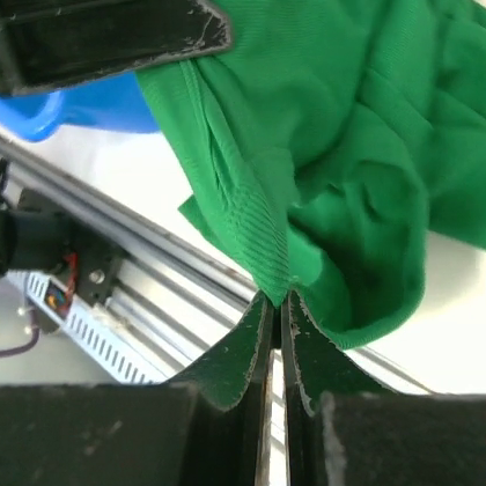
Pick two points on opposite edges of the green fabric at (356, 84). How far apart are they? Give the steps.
Physical size ≈ 24.6 cm
Opposite edges: (184, 204), (475, 2)
Size in pixels = √((475 − 184)² + (204 − 2)²) = 354 px
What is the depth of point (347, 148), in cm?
24.4
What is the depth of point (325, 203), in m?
0.302
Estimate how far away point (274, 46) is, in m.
0.192
